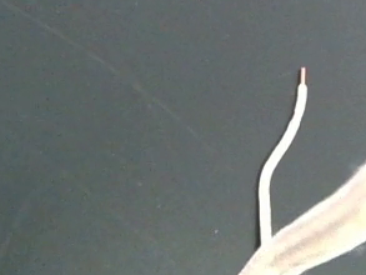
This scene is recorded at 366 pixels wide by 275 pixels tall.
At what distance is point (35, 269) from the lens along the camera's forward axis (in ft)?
0.69

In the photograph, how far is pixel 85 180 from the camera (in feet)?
0.78

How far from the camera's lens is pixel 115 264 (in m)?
0.22

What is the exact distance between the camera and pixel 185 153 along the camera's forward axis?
26.8cm

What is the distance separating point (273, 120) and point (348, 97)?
0.08 metres

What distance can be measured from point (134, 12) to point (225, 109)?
0.09 metres

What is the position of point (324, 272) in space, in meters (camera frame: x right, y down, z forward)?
(0.075, 0.072, 0.256)

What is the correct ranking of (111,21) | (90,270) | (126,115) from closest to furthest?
(90,270) → (126,115) → (111,21)

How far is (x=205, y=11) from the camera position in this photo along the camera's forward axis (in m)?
0.34

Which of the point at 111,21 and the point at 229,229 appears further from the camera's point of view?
the point at 111,21

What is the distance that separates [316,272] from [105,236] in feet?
0.37

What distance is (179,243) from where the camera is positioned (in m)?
0.24

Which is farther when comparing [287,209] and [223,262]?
[287,209]

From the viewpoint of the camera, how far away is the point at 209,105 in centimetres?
29.4

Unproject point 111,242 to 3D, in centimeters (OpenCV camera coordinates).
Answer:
(-3.2, 4.8, 22.6)

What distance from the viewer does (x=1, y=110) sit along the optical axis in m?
0.24

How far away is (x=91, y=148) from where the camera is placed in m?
0.25

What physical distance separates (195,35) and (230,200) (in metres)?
0.12

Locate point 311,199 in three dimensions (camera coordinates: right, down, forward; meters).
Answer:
(0.075, 0.036, 0.280)

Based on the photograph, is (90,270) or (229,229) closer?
(90,270)

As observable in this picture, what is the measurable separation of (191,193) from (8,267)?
0.310 ft

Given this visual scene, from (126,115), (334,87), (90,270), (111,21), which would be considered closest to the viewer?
(90,270)

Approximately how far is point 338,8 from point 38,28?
0.819 ft
